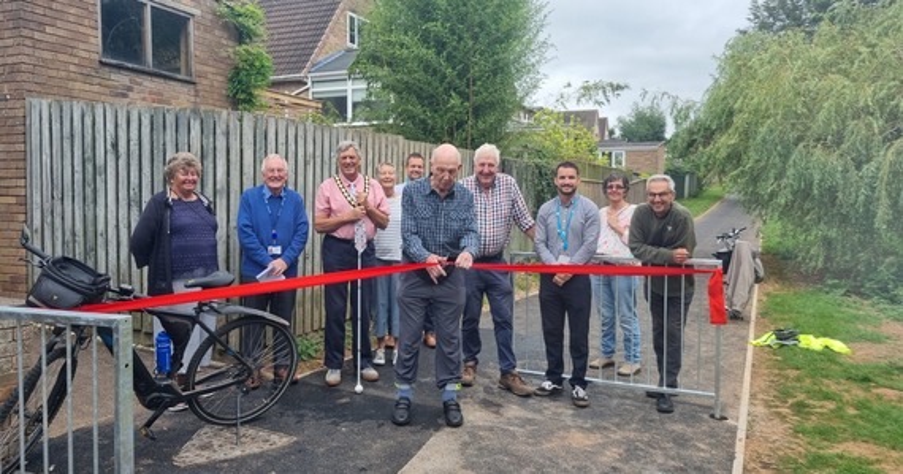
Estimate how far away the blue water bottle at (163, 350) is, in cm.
423.8
